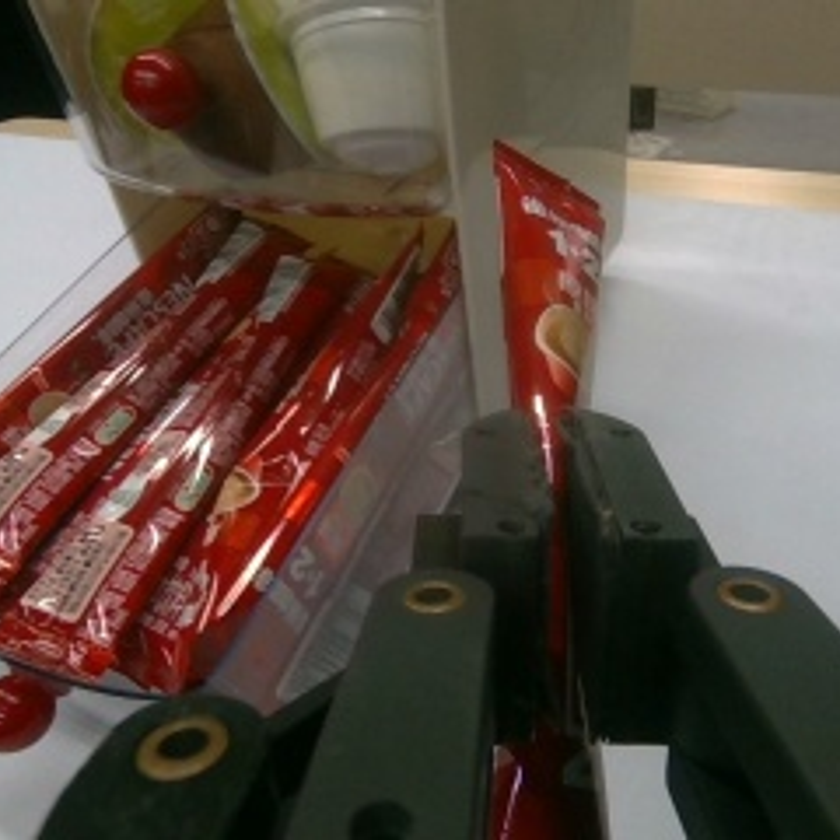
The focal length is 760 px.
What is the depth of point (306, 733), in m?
0.07
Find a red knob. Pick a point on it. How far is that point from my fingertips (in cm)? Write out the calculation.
Where the fingertips would meet: at (534, 478), depth ≈ 11.2 cm
Red knob: at (162, 96), depth ≈ 16.9 cm
Ahead = object depth - fingertip depth = 16.9 - 11.2 = 5.7 cm
Right of the fingertips ≈ -7.8 cm
Down from the fingertips ≈ -8.1 cm
Total distance = √(ahead² + right² + down²) = √(5.7² + (-7.8)² + (-8.1)²) = 12.6 cm
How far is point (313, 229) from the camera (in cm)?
26.5
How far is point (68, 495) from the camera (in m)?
0.20
